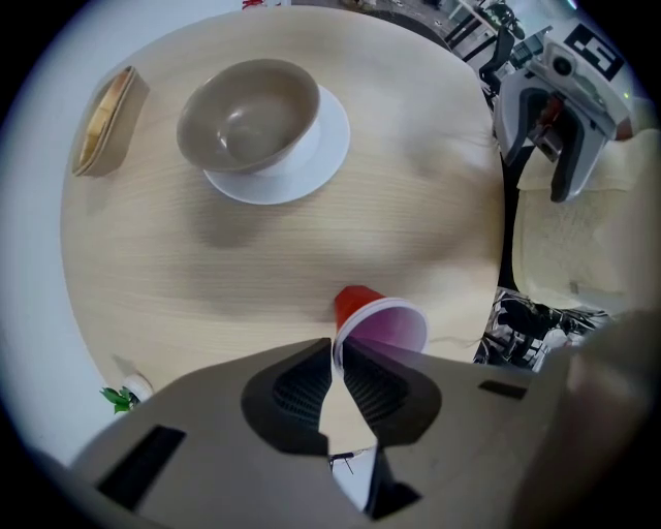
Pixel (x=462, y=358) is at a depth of 0.252 meters.
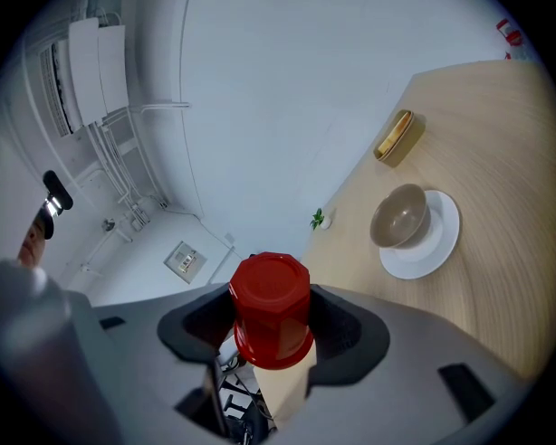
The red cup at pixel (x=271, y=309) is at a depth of 0.065 meters.
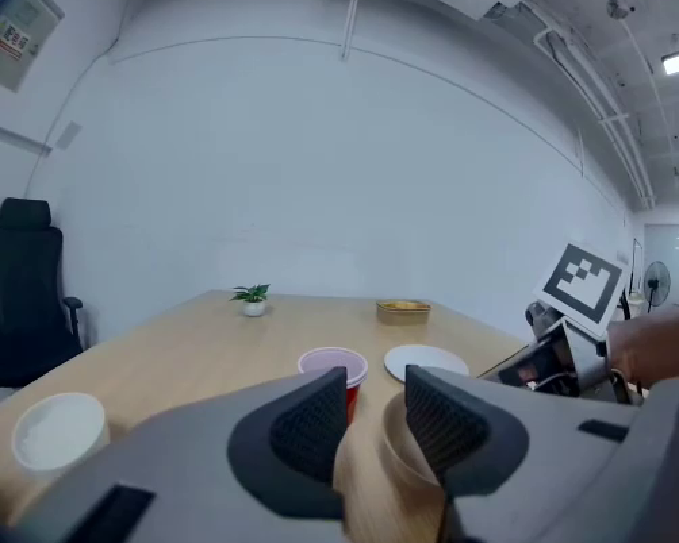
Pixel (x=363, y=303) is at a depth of 0.832 meters.
